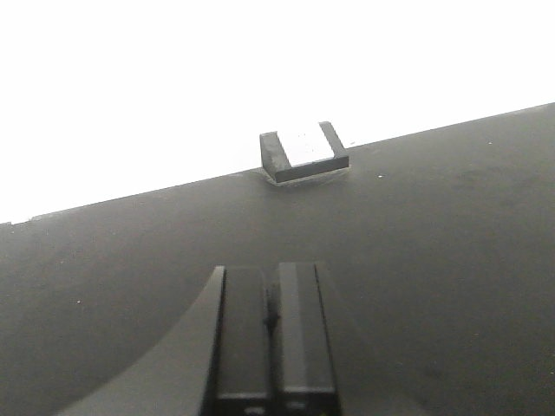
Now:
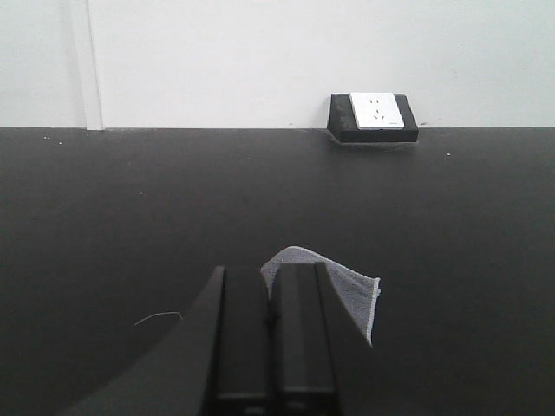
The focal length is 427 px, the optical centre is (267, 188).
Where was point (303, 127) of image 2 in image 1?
[238, 172]
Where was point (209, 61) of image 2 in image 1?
[128, 128]
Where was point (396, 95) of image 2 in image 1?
[321, 124]
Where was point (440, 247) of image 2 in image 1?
[387, 296]
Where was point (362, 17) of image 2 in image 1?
[273, 57]
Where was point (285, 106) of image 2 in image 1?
[216, 155]
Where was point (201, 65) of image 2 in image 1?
[120, 134]
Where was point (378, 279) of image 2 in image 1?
hidden
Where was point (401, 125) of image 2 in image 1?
[332, 154]
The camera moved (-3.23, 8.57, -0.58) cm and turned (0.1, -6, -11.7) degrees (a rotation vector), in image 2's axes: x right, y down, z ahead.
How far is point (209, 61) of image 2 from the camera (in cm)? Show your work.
Match in image 1: (128, 128)
Lens distortion: small
With the camera's turn undone = (128, 128) rotated by (-0.1, 6, 11.7) degrees = (190, 109)
Disparity in y = 109 - 61 = 48 px
Pixels from centre = 109 - 188 = -79 px
Depth = (focal length * move down - pixels from centre * move ahead) / disparity = (427 * 8.57 - (-79) * (-0.58)) / 48 = (3659.39 - 45.82) / 48 = 3613.57 / 48 = 75.3 cm
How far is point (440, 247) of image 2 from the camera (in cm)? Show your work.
Match in image 1: (387, 296)
Lens distortion: small
With the camera's turn undone = (387, 296) rotated by (-0.1, 6, 11.7) degrees = (411, 328)
Disparity in y = 328 - 247 = 81 px
Pixels from centre = 328 - 188 = 140 px
Depth = (focal length * move down - pixels from centre * move ahead) / disparity = (427 * 8.57 - 140 * (-0.58)) / 81 = (3659.39 - (-81.2)) / 81 = 3740.59 / 81 = 46.2 cm
